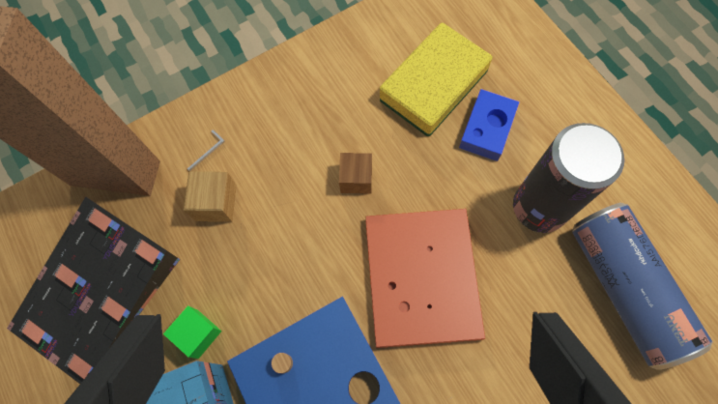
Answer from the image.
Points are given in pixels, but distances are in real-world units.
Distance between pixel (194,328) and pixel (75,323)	11.5 centimetres
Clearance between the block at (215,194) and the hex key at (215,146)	1.8 centimetres
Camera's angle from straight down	18°
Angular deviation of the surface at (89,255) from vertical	75°
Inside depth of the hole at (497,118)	1.2 centimetres
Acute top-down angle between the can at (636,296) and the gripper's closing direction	68°
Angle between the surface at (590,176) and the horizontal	2°
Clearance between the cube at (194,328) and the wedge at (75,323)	4.0 centimetres
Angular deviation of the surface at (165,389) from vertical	90°
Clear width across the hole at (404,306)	1.0 centimetres
